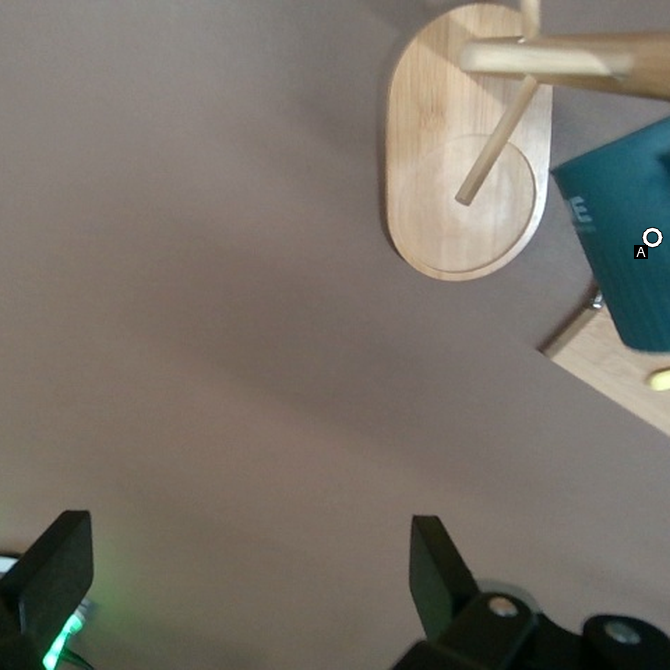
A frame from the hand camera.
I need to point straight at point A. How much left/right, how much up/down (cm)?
That's 15.9 cm right and 9.9 cm up.
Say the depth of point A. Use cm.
Looks like 21.9 cm.
